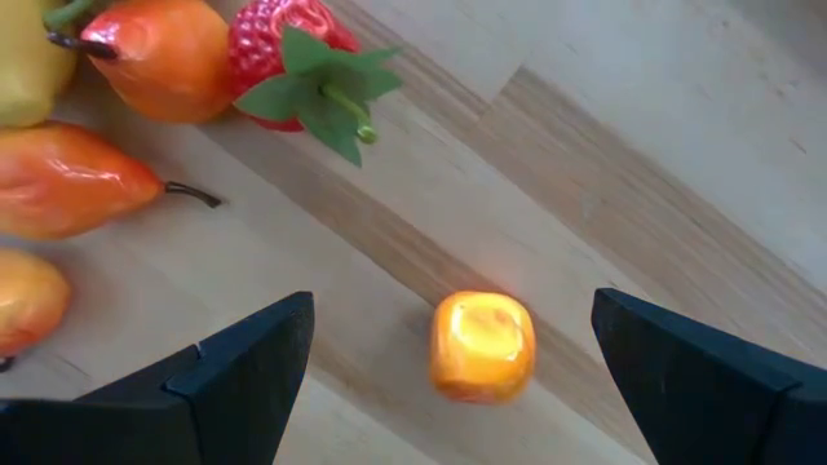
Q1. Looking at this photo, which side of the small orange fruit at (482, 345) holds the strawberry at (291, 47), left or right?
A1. Left.

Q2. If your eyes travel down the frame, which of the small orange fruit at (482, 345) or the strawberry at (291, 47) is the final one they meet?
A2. The small orange fruit.

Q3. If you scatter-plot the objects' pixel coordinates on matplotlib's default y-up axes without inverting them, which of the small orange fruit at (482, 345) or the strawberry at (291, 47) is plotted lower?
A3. The strawberry.

